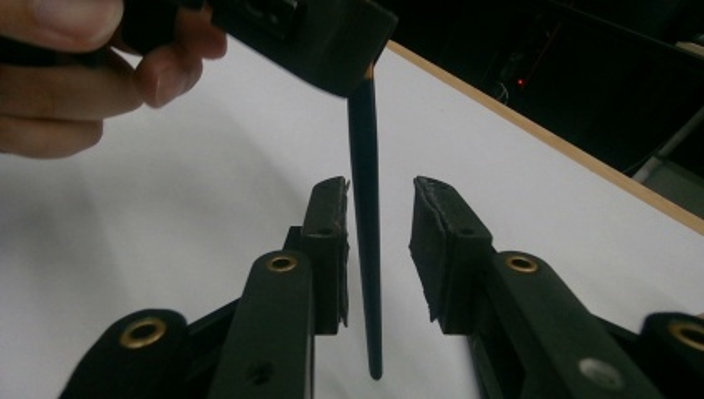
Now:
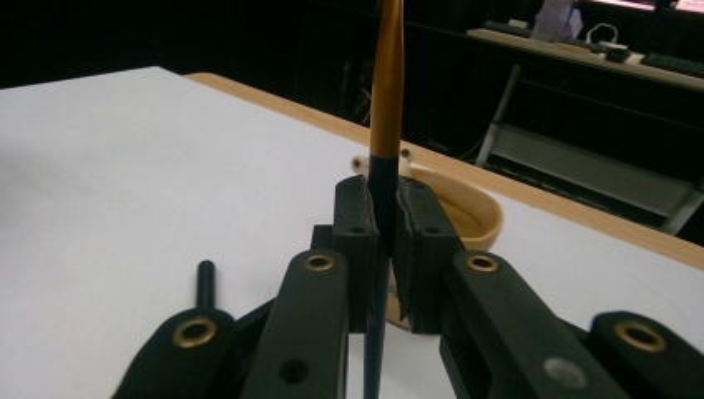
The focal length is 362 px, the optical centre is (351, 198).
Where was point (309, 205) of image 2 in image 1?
[555, 241]
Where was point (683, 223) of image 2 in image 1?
out of view
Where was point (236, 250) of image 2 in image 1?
hidden
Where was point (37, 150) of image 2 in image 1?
[260, 98]
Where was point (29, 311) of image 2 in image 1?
hidden
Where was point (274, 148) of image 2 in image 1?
[491, 151]
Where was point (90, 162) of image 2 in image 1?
[310, 123]
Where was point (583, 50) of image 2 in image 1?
out of view
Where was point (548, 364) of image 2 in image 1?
on the gripper
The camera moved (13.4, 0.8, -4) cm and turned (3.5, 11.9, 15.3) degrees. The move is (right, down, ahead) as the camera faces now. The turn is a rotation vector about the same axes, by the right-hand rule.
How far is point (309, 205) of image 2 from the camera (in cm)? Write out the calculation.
Same point in image 1: (555, 241)
Lens distortion: small
With the camera's turn undone = (555, 241) rotated by (-3.5, -11.9, -15.3) degrees = (473, 217)
Disparity in x = 473 − 309 = 164 px
Pixels from centre = 473 − 351 = 122 px
Depth = (focal length × move right − pixels from centre × move ahead) / disparity = (362 × 13.4 − 122 × (-4)) / 164 = (4850.8 − (-488)) / 164 = 5338.8 / 164 = 32.6 cm
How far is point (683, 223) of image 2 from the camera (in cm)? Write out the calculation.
Same point in image 1: out of view, so can't triangulate
Depth by eye ≈ 128.9 cm
